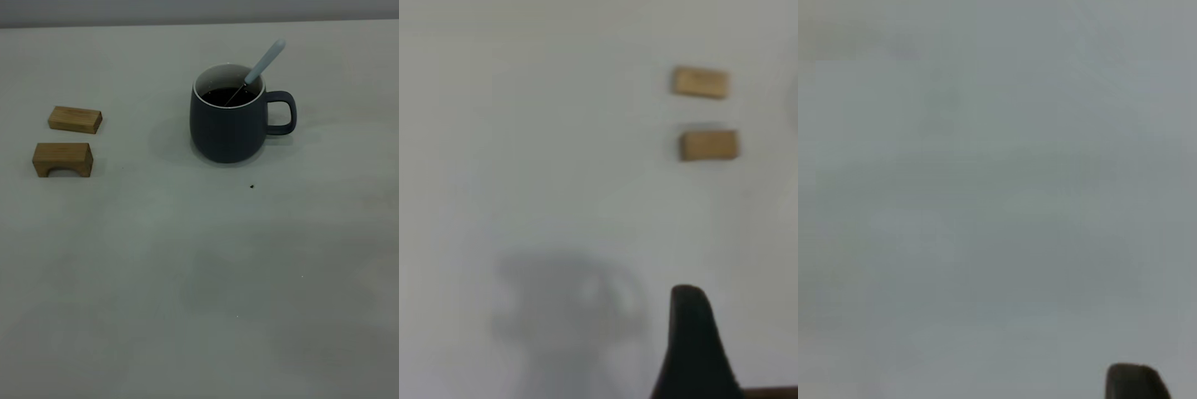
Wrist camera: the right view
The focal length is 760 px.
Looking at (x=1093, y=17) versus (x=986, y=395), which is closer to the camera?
(x=986, y=395)

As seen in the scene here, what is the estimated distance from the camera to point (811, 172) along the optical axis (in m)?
0.549

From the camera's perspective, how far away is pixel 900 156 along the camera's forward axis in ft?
1.836

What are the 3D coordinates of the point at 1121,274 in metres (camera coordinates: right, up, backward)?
(0.083, -0.051, -0.519)

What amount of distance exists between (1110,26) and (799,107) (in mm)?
258

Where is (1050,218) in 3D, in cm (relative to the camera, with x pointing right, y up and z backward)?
(3.7, -1.3, -53.9)

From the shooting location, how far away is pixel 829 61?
1.975 feet

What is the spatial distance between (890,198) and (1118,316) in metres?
0.177

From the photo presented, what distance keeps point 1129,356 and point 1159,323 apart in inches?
1.22

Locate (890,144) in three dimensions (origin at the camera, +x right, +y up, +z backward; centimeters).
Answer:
(-7.9, 4.1, -56.5)

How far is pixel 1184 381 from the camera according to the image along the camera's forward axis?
0.483 meters

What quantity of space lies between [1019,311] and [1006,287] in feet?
0.061

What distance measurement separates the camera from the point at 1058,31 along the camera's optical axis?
62.8 cm

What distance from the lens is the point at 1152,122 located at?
1.917 feet

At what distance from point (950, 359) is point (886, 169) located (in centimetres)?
15.1

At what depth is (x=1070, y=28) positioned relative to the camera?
630mm

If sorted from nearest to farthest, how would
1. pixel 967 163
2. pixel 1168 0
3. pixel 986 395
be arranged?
pixel 986 395, pixel 967 163, pixel 1168 0

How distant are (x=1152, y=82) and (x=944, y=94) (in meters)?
0.162

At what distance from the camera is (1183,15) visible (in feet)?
2.104

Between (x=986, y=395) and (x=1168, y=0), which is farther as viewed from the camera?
(x=1168, y=0)

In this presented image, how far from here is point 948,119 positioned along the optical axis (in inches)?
22.76

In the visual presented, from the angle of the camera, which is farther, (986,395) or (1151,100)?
(1151,100)

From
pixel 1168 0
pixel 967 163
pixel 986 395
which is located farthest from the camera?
pixel 1168 0
